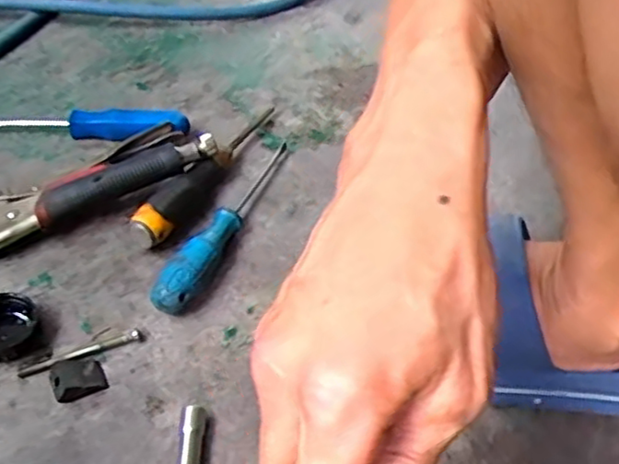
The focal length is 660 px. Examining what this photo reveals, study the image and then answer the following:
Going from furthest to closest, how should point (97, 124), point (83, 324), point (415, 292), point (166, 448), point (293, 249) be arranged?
point (97, 124) → point (293, 249) → point (83, 324) → point (166, 448) → point (415, 292)

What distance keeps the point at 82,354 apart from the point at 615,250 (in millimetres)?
312

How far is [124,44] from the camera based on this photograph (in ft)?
2.24

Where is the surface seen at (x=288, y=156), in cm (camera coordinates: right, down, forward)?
(-1.8, -6.4, 57.1)

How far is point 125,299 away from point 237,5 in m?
0.43

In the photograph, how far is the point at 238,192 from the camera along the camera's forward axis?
1.757ft

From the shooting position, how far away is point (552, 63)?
0.774 ft

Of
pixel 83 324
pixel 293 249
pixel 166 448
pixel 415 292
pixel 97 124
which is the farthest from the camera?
pixel 97 124

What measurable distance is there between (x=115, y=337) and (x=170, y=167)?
5.65 inches

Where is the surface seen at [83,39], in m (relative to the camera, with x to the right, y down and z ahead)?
(-0.231, -0.197, 0.672)

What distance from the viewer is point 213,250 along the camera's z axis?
46.1cm

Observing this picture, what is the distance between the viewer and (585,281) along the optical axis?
0.35 metres

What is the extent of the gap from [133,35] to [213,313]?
37.8 cm

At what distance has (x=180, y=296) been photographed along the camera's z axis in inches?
17.01

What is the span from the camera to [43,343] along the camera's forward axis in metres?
0.42

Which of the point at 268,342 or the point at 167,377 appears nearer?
the point at 268,342

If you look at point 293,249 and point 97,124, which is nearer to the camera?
point 293,249

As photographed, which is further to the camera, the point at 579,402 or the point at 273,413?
the point at 579,402

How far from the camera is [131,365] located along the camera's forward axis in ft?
1.37

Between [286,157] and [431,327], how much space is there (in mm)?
385

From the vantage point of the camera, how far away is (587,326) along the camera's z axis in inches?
14.82

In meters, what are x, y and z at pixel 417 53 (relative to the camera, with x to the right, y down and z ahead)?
(0.041, -0.067, 0.253)

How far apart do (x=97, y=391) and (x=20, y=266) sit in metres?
0.12
